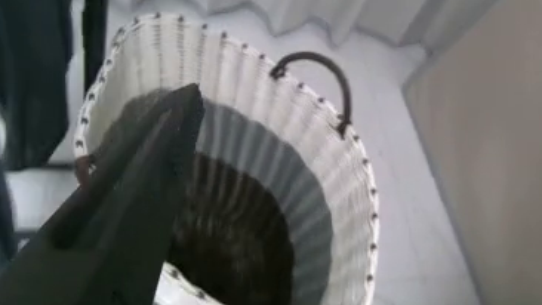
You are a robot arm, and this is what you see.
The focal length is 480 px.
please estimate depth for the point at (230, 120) 0.87 m.
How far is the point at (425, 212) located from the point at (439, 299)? 0.23 m.
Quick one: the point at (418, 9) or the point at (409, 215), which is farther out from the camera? The point at (418, 9).
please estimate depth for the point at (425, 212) 1.28 m.
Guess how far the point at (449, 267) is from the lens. 1.22 m.
